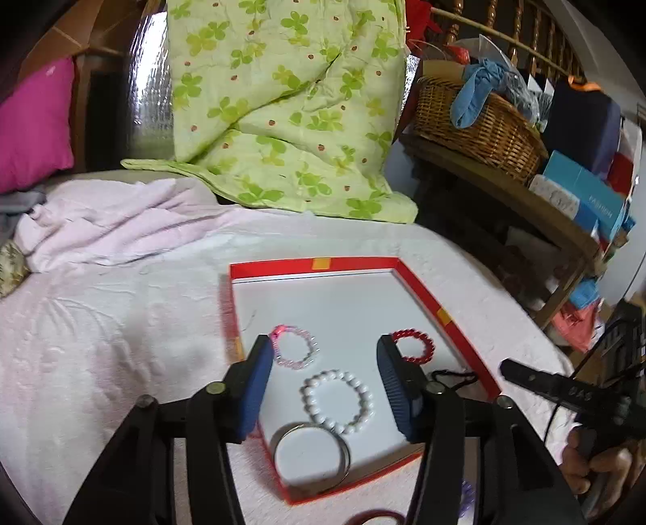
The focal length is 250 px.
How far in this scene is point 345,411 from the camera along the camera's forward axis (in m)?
0.20

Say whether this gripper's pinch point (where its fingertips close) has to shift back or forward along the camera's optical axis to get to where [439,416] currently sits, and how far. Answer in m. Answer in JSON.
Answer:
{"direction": "back", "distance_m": 0.069}

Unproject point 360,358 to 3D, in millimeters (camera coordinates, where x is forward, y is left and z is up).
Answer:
(255, -40, -87)

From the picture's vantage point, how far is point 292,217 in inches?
20.05

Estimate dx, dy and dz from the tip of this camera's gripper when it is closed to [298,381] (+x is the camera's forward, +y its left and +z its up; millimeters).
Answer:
(88, 22, -64)

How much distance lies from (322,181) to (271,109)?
0.28m

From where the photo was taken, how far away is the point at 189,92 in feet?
1.61

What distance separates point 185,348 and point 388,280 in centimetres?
30.1

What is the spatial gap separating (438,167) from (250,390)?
1.14 m

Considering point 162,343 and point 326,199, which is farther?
point 326,199

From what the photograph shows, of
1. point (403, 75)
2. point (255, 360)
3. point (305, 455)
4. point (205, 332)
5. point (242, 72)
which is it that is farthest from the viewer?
point (403, 75)

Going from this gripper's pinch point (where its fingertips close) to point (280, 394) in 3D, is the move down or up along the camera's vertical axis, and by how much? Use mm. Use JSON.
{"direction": "down", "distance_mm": 71}

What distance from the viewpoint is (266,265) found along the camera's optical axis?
31.1 cm

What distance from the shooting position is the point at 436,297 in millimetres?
395

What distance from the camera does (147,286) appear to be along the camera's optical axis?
26.9 centimetres

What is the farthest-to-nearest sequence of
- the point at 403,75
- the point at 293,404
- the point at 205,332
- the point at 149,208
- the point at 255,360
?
the point at 403,75 → the point at 149,208 → the point at 205,332 → the point at 293,404 → the point at 255,360

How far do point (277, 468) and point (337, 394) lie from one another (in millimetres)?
91

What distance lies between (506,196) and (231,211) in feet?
2.18

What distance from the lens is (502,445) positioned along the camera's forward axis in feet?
0.15

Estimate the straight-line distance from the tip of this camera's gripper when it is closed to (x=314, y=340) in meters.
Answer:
0.13

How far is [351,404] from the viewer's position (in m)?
0.21

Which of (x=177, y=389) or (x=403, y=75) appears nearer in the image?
(x=177, y=389)

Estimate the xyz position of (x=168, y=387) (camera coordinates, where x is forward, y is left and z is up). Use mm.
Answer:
(180, 142, -102)

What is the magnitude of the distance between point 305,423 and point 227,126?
2.365 ft

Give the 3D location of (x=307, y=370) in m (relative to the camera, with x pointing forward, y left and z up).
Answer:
(0.231, 0.015, -0.091)

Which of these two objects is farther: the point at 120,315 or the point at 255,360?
the point at 120,315

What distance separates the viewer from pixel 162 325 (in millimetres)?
228
